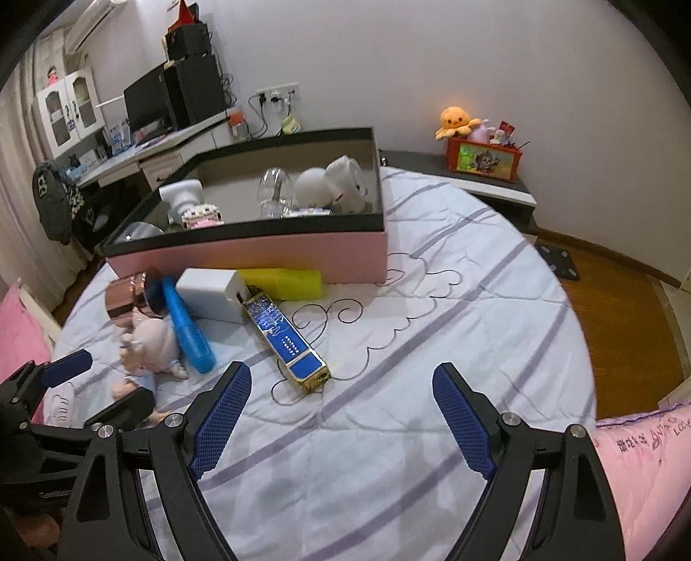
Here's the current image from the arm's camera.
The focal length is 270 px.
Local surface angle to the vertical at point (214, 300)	4 deg
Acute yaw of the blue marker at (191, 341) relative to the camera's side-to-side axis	45 deg
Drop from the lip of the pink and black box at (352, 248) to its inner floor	5.1 cm
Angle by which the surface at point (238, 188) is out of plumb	87 deg
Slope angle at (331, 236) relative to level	83 deg
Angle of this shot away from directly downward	44 deg
